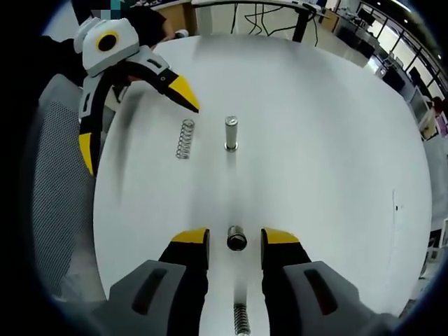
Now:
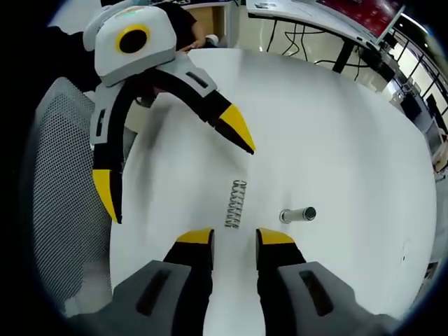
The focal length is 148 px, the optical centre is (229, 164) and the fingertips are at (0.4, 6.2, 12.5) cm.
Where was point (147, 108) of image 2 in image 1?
[123, 96]
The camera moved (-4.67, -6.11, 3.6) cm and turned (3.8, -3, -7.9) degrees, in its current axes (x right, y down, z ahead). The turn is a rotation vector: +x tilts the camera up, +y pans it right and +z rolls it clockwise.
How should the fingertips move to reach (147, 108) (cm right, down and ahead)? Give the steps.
In image 1: (123, 96)
Lens distortion: too large to triangulate
Depth ≈ 21.7 cm
Right of the camera ≈ -14.5 cm
Down from the camera ≈ -9.8 cm
From the fingertips = (right, down, depth) - fingertips = (-14.5, -9.8, 21.7) - (0.4, 6.2, 12.5) = (-14.9, -16.0, 9.2) cm
Between the fingers? no
